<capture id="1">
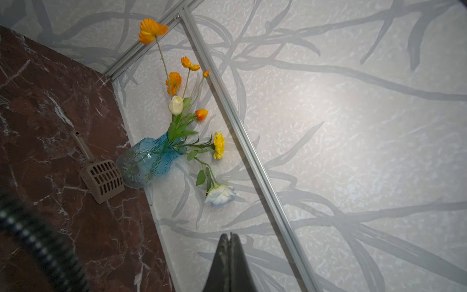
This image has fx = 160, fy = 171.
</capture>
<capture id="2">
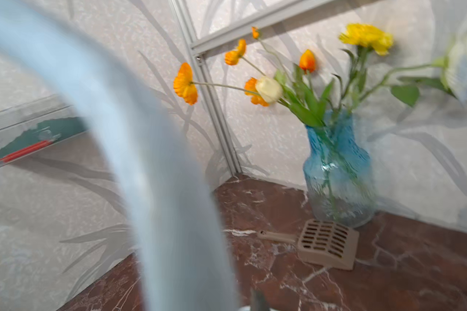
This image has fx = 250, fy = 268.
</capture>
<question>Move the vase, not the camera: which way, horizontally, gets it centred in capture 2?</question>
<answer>Left.</answer>
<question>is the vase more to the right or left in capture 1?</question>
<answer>Left.</answer>
